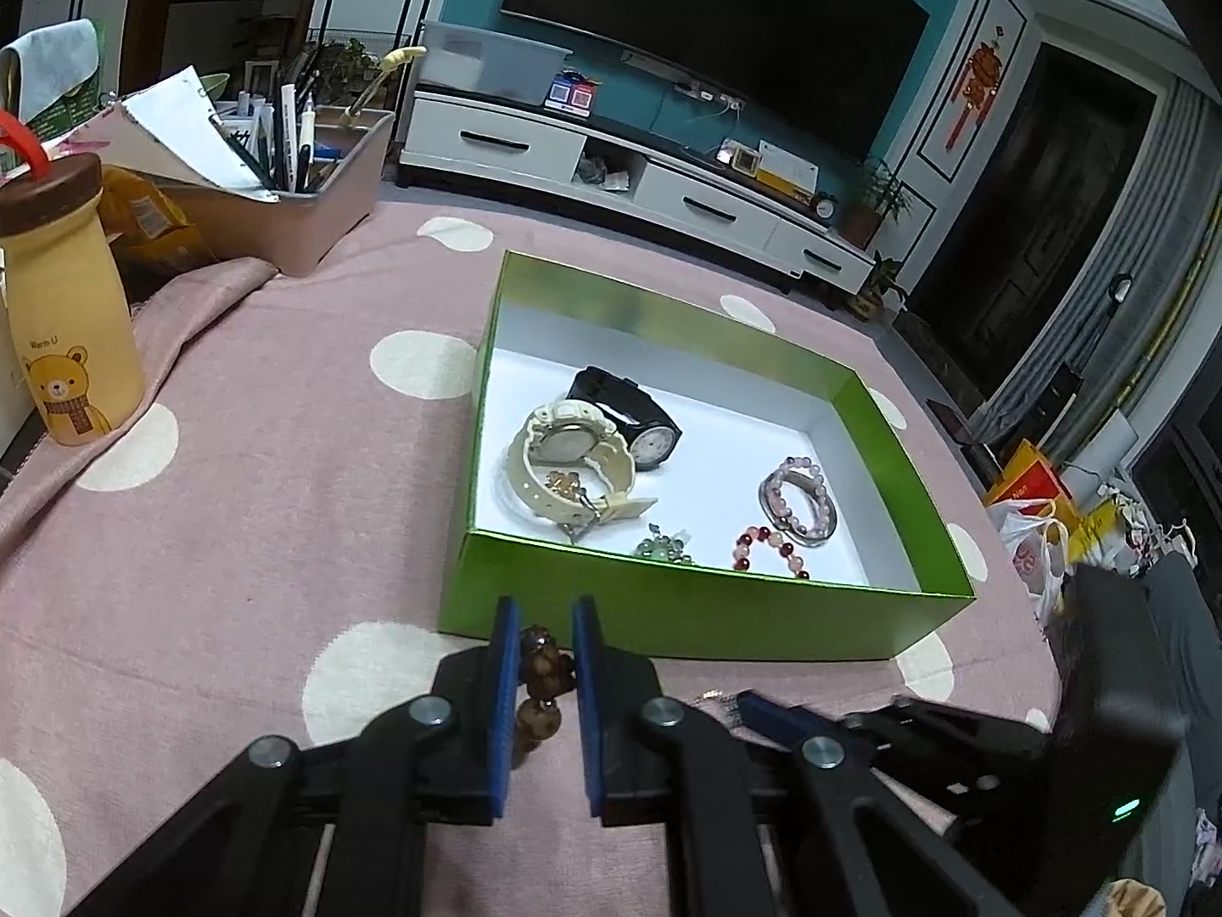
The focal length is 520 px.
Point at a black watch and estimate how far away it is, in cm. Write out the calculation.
Pixel: (632, 416)
Edges: (582, 370), (668, 457)
Size in the image = sqrt((668 - 582)**2 + (457 - 370)**2) = 122 px
Actual size ~ 7.3 cm
Distance from the camera = focal length * actual size / size in the image = 520 * 7.3 / 122 = 31.1 cm
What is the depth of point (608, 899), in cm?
14.6
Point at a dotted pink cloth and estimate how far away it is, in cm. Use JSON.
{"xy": [204, 535], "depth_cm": 19.4}
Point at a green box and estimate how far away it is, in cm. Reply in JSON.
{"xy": [679, 611], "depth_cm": 18.6}
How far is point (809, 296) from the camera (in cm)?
210.5
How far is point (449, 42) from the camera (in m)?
1.22
